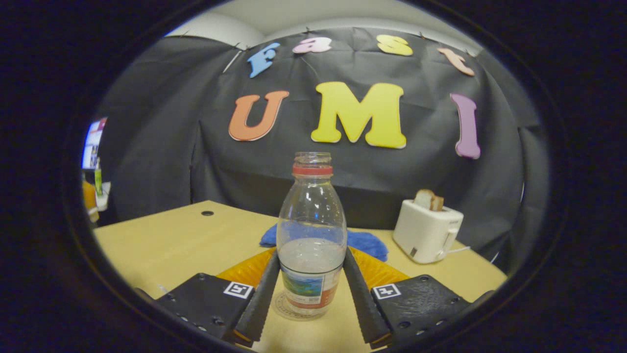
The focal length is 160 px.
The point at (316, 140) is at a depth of 0.597 metres.
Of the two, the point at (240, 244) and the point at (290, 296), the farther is the point at (240, 244).
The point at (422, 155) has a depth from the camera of 0.450 metres.
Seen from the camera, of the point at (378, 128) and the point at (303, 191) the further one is the point at (378, 128).
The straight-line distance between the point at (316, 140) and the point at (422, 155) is 0.401 metres.
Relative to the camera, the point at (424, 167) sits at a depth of 0.454 metres.
